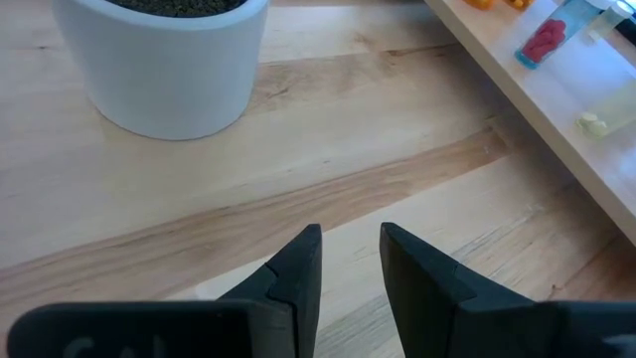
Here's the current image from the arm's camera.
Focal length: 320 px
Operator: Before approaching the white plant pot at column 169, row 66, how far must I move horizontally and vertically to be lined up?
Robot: 7.3 cm left, 5.5 cm up.
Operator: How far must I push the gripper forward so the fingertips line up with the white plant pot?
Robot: About 4.4 cm.
